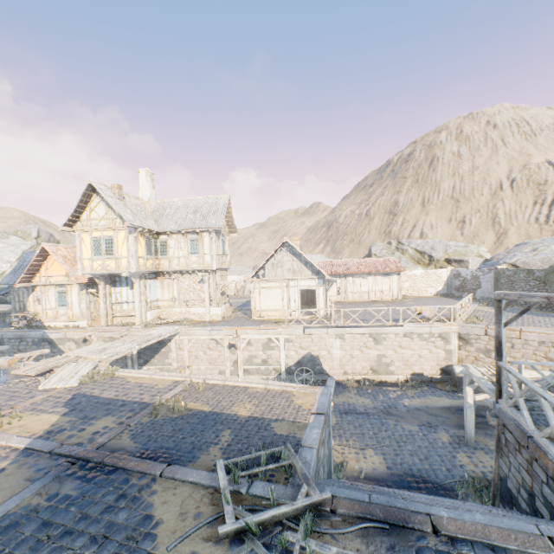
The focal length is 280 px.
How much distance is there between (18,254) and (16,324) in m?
27.9

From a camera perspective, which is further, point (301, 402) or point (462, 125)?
point (462, 125)

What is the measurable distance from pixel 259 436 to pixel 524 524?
4.66 m

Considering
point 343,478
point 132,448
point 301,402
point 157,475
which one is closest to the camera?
point 157,475

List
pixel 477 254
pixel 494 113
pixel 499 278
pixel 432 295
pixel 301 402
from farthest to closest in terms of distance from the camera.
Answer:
pixel 494 113 → pixel 477 254 → pixel 432 295 → pixel 499 278 → pixel 301 402

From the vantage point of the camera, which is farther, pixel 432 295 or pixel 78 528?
pixel 432 295

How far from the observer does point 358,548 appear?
377 centimetres

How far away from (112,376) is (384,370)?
14.5 m

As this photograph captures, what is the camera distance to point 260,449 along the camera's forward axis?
5.96 metres

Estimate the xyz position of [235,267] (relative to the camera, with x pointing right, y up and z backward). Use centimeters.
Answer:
(-711, 169, -4694)

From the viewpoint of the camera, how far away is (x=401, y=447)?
10773 mm

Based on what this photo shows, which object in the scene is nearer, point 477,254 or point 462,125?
point 477,254

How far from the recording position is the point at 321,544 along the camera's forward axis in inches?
151

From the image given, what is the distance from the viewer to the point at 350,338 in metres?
17.1

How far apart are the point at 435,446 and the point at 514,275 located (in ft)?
64.8

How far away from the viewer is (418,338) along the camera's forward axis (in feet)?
54.6

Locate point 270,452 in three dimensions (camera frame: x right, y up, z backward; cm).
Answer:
(-13, -357, -564)

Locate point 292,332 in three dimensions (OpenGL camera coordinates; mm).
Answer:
(951, -3505, -17391)

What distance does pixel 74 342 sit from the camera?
1923 cm

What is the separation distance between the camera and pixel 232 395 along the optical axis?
8.61m

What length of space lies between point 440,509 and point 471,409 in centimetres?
810

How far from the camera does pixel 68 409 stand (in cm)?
803

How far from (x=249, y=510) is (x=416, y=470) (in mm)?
7865
